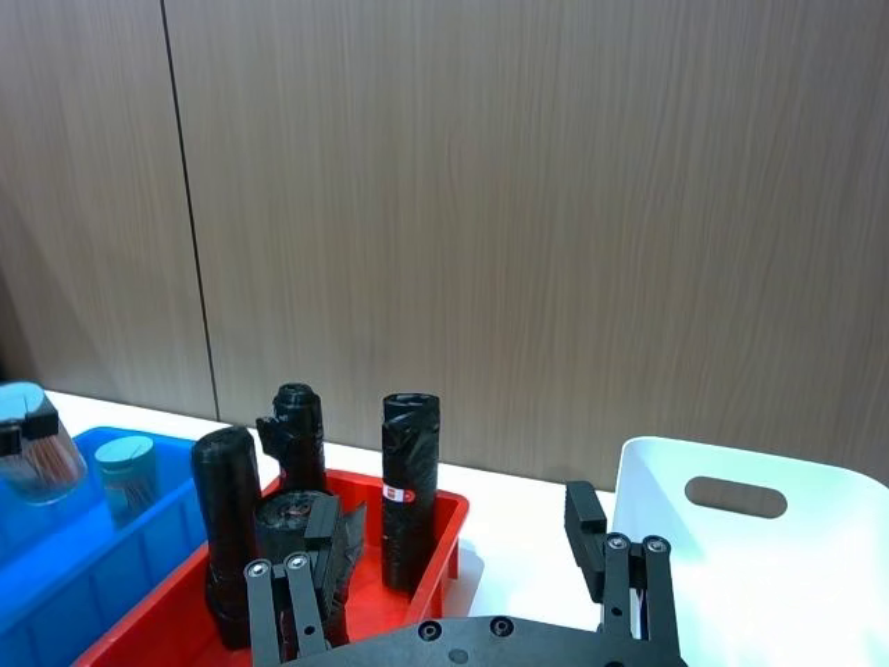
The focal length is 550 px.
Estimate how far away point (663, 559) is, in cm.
13.3
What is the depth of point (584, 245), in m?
0.532
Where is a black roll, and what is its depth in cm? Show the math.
Location: (411, 417)
Edges: (404, 590), (412, 393)
Span in pixels = √((412 − 404)² + (590 − 393)²) = 197 px
Actual span ≈ 16.1 cm
Distance from the camera = focal length × actual span ÷ span in pixels = 550 × 16.1 ÷ 197 = 44.9 cm
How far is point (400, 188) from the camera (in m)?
0.572
